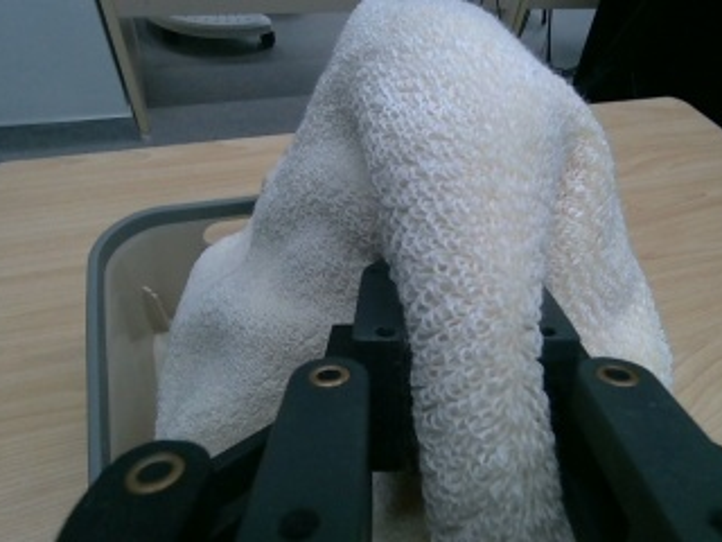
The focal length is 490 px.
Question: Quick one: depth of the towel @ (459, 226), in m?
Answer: Roughly 0.082 meters from the viewpoint.

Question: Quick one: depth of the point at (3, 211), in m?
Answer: Roughly 0.394 meters from the viewpoint.

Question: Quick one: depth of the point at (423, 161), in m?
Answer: Roughly 0.086 meters from the viewpoint.

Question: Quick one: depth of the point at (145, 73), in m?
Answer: Roughly 1.675 meters from the viewpoint.

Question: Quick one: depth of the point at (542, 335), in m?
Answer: Roughly 0.080 meters from the viewpoint.

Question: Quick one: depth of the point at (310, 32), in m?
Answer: Roughly 1.978 meters from the viewpoint.

